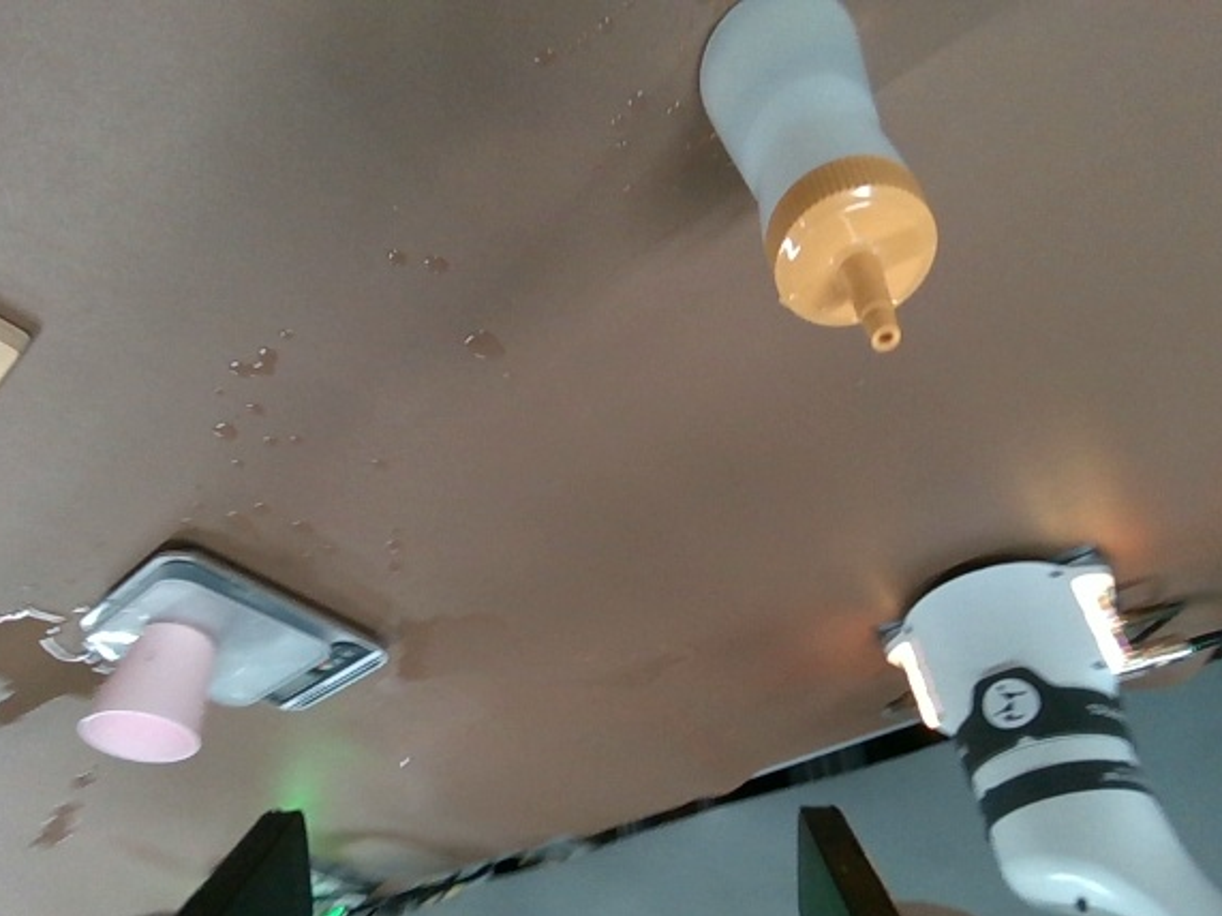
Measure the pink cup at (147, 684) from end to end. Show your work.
Physical size: about 9.9 cm
Edges: (134, 761), (158, 624)
Size in pixels = sqrt((158 - 134)^2 + (761 - 624)^2) = 139 px
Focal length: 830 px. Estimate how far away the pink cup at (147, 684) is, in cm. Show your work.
Distance from the camera = focal length * physical size / size in pixels = 830 * 9.9 / 139 = 59.1 cm
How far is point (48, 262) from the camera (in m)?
0.44
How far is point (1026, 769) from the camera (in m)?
0.57
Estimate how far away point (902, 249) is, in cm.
26.0
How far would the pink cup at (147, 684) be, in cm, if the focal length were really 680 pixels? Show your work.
Distance from the camera = focal length * physical size / size in pixels = 680 * 9.9 / 139 = 48.4 cm
